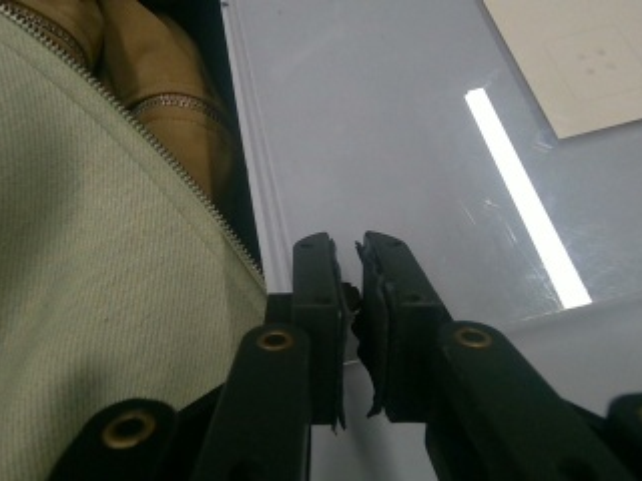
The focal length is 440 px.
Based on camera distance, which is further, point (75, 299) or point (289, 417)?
point (75, 299)

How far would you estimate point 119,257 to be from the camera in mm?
168

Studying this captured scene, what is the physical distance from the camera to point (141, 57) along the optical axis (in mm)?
245

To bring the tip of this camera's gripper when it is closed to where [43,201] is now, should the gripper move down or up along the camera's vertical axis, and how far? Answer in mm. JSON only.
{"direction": "up", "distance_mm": 22}

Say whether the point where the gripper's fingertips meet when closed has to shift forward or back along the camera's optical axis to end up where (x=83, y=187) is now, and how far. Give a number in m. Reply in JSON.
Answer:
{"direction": "forward", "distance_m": 0.060}

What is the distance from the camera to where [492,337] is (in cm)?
6.9

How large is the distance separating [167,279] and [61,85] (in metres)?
0.09

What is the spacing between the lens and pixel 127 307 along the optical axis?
163 millimetres

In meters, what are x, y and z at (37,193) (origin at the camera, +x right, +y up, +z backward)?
(-0.109, 0.018, -0.163)

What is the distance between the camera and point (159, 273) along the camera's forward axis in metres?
0.17

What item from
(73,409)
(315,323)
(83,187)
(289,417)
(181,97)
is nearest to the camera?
(289,417)

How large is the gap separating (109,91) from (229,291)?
160mm

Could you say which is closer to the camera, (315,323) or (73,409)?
(315,323)

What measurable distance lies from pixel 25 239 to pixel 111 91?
0.13 m

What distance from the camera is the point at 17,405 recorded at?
14.8 cm

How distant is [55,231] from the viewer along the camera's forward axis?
0.546 ft

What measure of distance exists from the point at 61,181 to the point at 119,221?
2.7 cm

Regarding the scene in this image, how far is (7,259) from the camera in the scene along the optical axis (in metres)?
0.16

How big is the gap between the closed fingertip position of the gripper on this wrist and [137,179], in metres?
0.11

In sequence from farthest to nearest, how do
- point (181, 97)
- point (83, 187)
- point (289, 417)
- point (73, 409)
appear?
1. point (181, 97)
2. point (83, 187)
3. point (73, 409)
4. point (289, 417)

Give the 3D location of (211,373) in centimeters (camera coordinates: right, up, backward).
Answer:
(-4.3, -5.3, -17.2)

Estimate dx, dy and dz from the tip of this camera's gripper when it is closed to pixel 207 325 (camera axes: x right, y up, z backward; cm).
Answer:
(-5.1, -2.8, -6.1)

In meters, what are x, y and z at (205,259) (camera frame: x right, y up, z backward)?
(-0.047, -0.008, -0.178)

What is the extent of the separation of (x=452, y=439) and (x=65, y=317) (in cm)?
14.8

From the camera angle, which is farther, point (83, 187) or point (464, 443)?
point (83, 187)

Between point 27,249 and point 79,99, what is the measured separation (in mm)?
65

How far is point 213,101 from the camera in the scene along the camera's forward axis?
9.72 inches
